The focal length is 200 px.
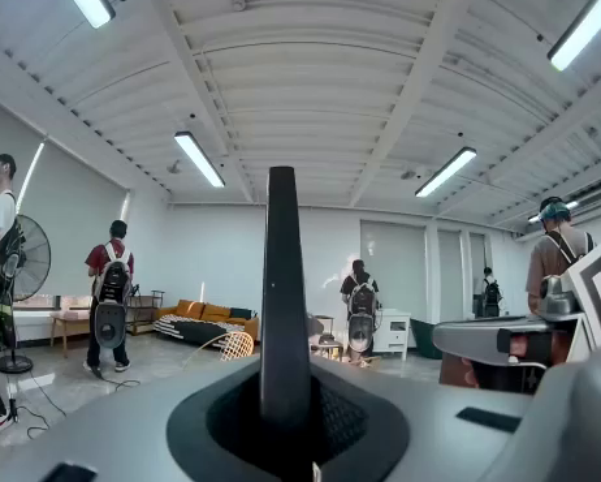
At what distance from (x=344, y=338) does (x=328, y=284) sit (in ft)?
3.194

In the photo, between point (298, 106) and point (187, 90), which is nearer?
point (187, 90)

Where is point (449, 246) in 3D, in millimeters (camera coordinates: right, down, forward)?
(3187, 87, 3735)

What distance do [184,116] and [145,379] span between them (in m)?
2.928

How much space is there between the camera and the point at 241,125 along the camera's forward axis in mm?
2091

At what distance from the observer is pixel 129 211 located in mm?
2733

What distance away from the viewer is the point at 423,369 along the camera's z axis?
2.283 meters

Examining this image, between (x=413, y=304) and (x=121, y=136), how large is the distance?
559.6 centimetres

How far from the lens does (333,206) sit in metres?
3.663

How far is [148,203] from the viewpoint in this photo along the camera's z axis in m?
3.210

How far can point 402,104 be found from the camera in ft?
5.294

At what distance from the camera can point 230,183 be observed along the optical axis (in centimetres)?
342.6

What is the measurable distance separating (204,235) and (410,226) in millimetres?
4218

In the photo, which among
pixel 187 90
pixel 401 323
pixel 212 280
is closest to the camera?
pixel 187 90

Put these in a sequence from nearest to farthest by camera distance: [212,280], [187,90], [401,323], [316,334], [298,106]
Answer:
[187,90] < [298,106] < [316,334] < [401,323] < [212,280]

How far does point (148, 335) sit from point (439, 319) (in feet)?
17.861

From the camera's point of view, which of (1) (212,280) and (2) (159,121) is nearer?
(2) (159,121)

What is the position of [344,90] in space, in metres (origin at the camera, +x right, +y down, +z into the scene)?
(0.439, -1.427, 1.627)

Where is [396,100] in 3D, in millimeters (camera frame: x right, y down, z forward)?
(971, -1389, 1666)

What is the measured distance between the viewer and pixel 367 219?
3815mm

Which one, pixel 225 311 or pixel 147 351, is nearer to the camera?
pixel 147 351

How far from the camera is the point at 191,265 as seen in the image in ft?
11.558

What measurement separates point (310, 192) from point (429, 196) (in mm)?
2271
